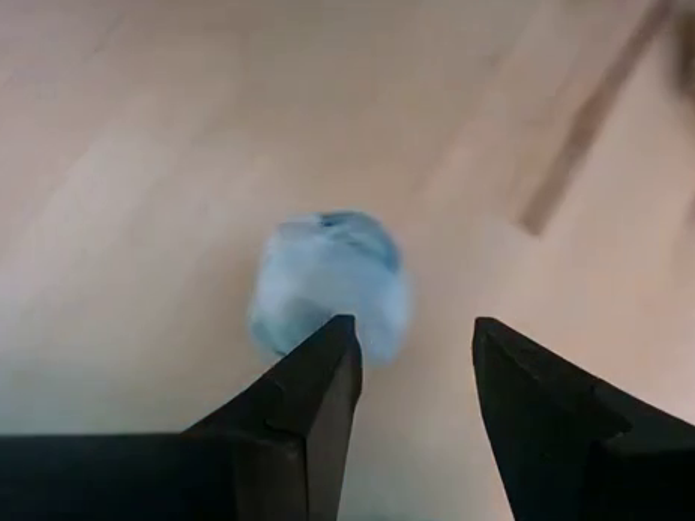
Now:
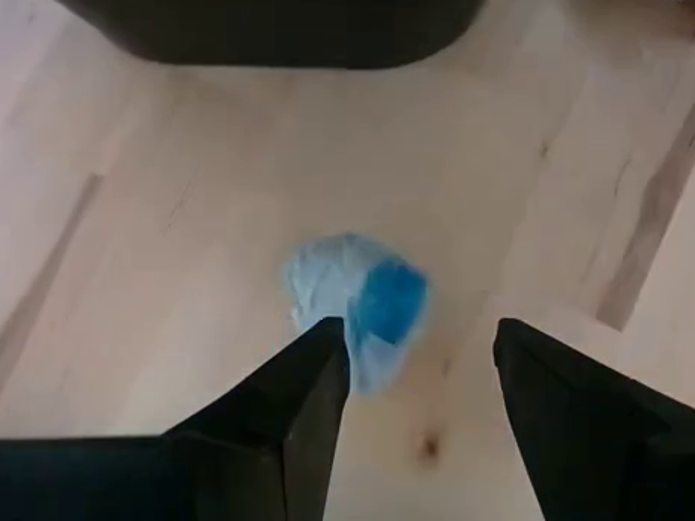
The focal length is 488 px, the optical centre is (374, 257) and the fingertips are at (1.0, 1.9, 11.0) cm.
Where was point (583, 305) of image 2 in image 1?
[507, 213]
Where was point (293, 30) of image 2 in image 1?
out of view
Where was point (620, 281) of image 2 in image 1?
[542, 195]
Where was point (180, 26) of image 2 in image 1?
out of view
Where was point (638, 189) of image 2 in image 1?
[569, 115]
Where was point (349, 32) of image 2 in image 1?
out of view
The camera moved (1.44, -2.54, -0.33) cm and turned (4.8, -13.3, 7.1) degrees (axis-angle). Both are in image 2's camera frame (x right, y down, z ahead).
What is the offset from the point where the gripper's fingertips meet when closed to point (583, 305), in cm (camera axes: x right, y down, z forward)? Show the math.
In image 1: (507, 213)
Lens distortion: small
Without the rotation = (507, 213) rotated by (-4.8, 13.3, -7.1) degrees = (633, 227)
Parallax in y = 227 - 305 = -78 px
Pixels from centre = 227 - 257 = -30 px
Depth = (focal length * move down - pixels from centre * move ahead) / parallax = (488 * (-2.54) - (-30) * (-0.33)) / (-78) = (-1239.52 - 9.9) / (-78) = -1249.42 / (-78) = 16.0 cm
Right of the camera = (x - centre x) * depth / focal length = (583 - 374) * 16.0 / 488 = 6.9 cm
Down from the camera = (y - centre y) * depth / focal length = (305 - 257) * 16.0 / 488 = 1.6 cm
Offset = (right, down, depth) - fingertips = (6.9, 1.6, 16.0) - (1.0, 1.9, 11.0) = (5.9, -0.3, 5.0) cm
Would closing now pinch that exact spot? no
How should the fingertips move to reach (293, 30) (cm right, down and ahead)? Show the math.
In image 1: out of view, so can't triangulate
Depth ~ 14.3 cm
Right of the camera = (x - centre x) * depth / focal length = (293 - 374) * 14.3 / 488 = -2.4 cm
Down from the camera = (y - centre y) * depth / focal length = (30 - 257) * 14.3 / 488 = -6.7 cm
Offset = (right, down, depth) - fingertips = (-2.4, -6.7, 14.3) - (1.0, 1.9, 11.0) = (-3.4, -8.6, 3.3) cm
Would closing now pinch that exact spot? no
